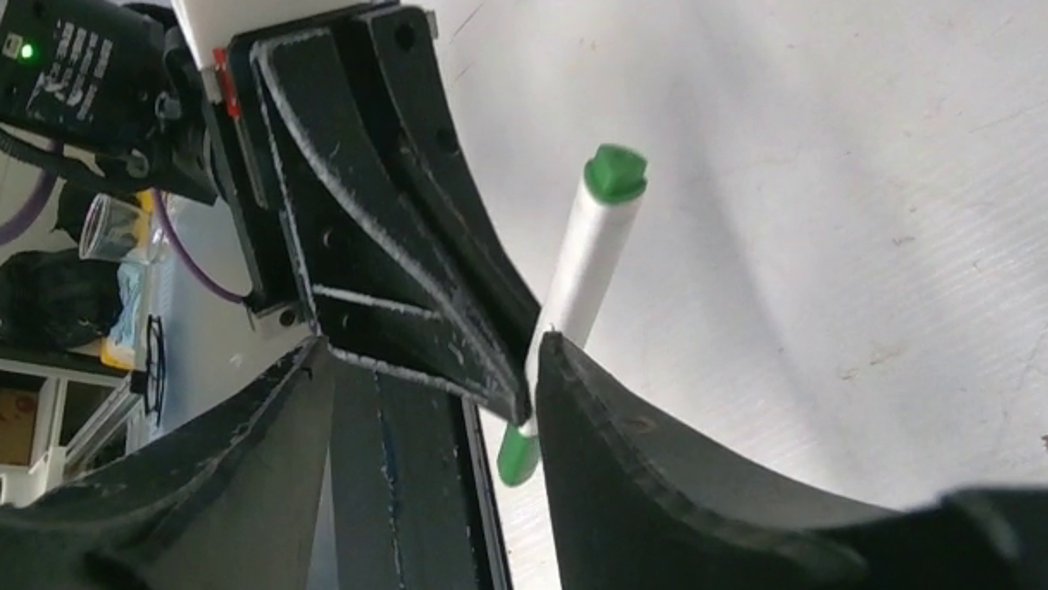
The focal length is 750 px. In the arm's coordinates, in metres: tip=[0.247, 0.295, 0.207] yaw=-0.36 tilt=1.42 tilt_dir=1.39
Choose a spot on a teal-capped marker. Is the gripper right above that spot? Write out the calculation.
Teal-capped marker: at (614, 175)
Where the gripper would land: (860, 462)
Error right in the picture ~ 0.037 m (measured in the arm's xy plane; from this camera angle, the point appears left of the landing spot)
Error up in the picture ~ 0.029 m
Picture right, in the arm's axes = (cos(yaw), sin(yaw)) = (cos(-0.36), sin(-0.36)) = (0.936, -0.352)
Picture up, in the arm's axes = (-sin(yaw), cos(yaw)) = (0.352, 0.936)
Move = error right * picture right + error up * picture up = 0.037 * (0.936, -0.352) + 0.029 * (0.352, 0.936) = (0.045, 0.014) m
Target = tip + move = (0.247, 0.295) + (0.045, 0.014) = (0.292, 0.309) m
Distance to move = sqrt(0.045**2 + 0.014**2) = 0.047 m
Lined up (within 0.02 m)? 0.047 >= 0.02, so no
